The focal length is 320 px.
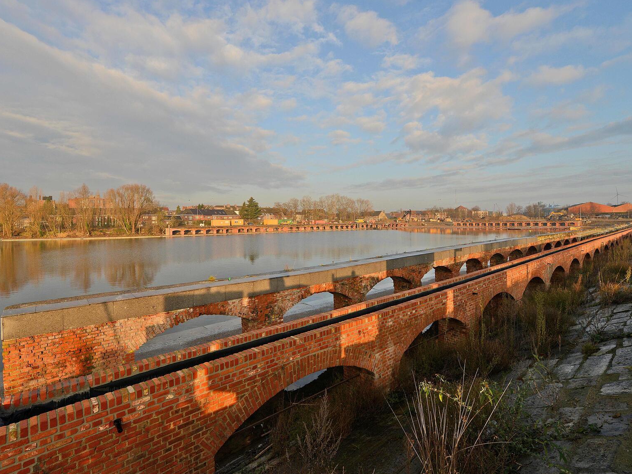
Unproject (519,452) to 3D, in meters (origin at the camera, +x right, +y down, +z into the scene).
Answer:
(2.32, 2.46, 3.66)

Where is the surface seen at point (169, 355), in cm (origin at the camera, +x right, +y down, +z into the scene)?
(-206, 167, 469)

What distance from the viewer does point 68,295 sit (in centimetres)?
1741

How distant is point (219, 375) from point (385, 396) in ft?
11.2

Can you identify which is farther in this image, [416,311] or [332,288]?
[332,288]

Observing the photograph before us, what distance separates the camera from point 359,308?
269 inches

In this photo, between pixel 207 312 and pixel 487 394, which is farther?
pixel 207 312

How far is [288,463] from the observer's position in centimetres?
369

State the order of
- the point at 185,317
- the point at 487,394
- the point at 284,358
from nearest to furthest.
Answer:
the point at 487,394 < the point at 284,358 < the point at 185,317

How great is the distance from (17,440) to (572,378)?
8.02m

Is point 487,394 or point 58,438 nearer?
point 58,438

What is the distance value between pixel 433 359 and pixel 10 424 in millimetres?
7231

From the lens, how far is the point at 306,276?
10096 millimetres

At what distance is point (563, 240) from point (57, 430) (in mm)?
36011

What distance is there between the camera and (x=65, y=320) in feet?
20.7

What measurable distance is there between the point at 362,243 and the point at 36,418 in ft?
153

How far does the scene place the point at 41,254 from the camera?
3571cm

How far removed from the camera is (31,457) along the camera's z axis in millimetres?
2868

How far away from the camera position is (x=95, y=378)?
4.07m

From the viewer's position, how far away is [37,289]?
18.8 meters

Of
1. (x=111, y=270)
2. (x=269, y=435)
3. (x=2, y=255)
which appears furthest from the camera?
(x=2, y=255)

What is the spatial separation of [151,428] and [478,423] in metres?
3.74

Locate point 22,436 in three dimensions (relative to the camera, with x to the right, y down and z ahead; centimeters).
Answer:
(-242, 165, 280)
